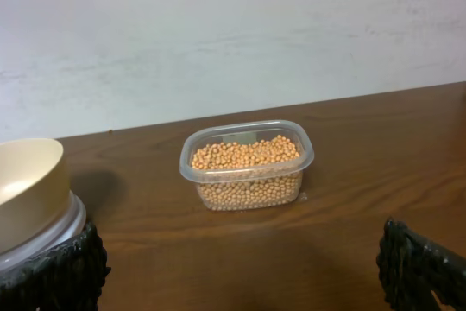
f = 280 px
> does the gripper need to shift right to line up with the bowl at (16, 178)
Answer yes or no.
no
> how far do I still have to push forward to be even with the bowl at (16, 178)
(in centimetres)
The bowl at (16, 178): 25.2 centimetres.
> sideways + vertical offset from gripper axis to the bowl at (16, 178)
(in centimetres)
Move the gripper 29.9 centimetres to the left and 11.4 centimetres down.
